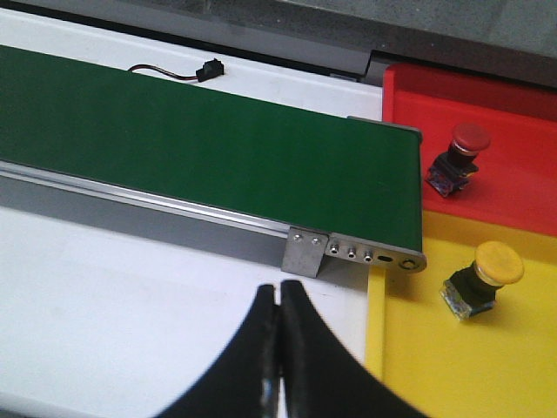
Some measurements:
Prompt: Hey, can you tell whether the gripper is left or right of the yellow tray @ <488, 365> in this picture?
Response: Left

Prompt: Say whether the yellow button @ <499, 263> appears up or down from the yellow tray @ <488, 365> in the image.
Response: Up

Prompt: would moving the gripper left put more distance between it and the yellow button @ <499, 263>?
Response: Yes

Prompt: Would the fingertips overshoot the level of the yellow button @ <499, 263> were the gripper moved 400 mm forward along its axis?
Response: Yes

